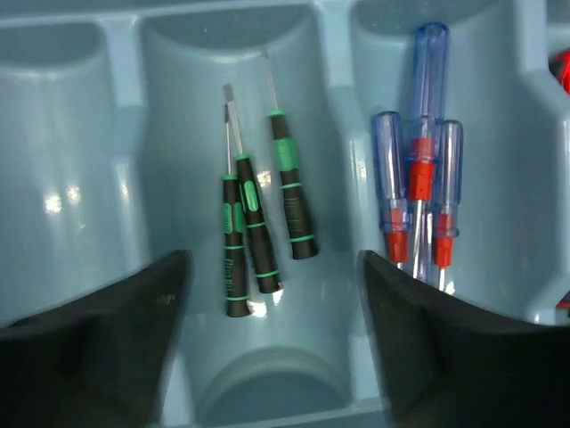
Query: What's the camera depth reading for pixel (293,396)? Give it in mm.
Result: 232 millimeters.
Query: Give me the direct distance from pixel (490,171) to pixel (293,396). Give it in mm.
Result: 202 millimeters.
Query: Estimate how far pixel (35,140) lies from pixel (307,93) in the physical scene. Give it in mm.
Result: 187 millimeters.
